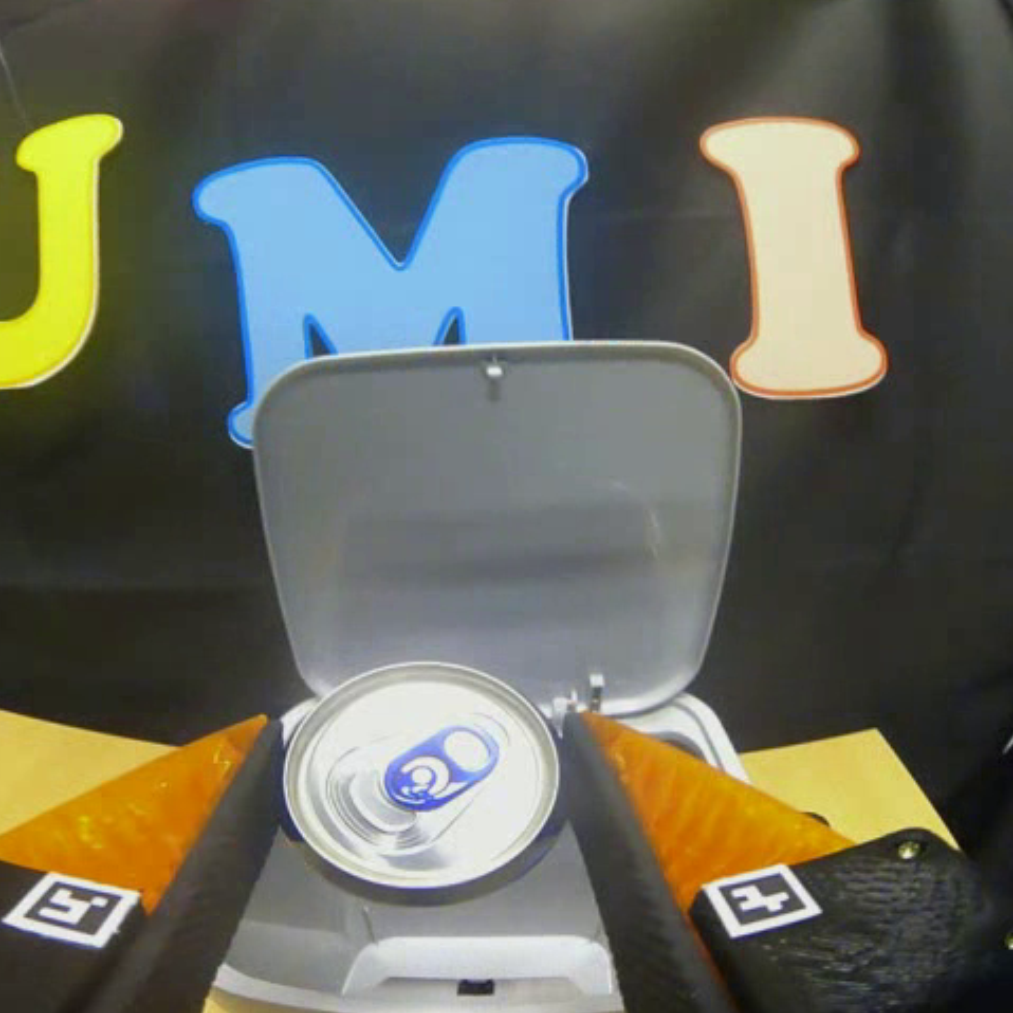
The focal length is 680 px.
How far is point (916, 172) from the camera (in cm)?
47.8
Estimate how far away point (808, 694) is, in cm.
57.3
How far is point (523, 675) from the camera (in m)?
0.287
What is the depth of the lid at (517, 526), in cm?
28.5
